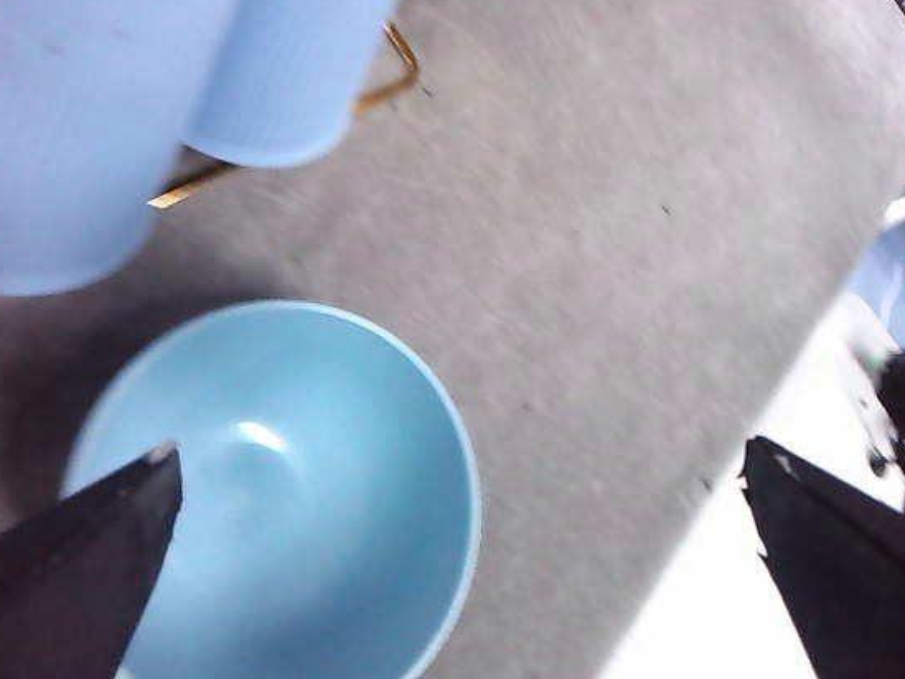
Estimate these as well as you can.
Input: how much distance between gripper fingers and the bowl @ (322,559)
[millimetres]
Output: 152
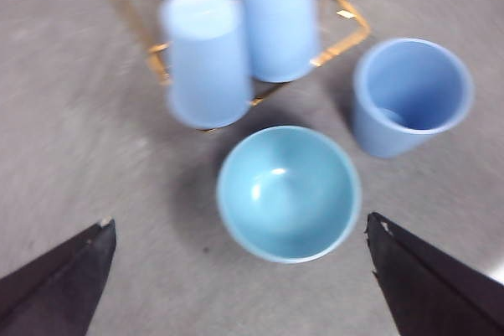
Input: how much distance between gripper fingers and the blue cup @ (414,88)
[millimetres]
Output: 289
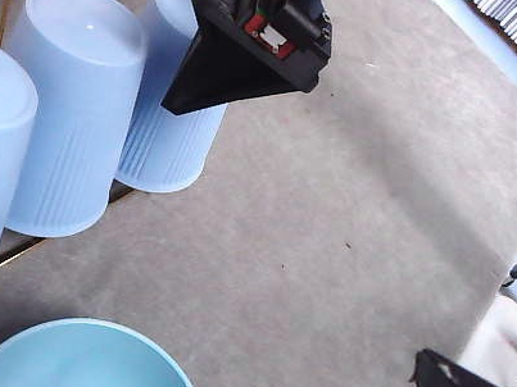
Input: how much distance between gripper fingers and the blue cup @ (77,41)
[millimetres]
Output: 179
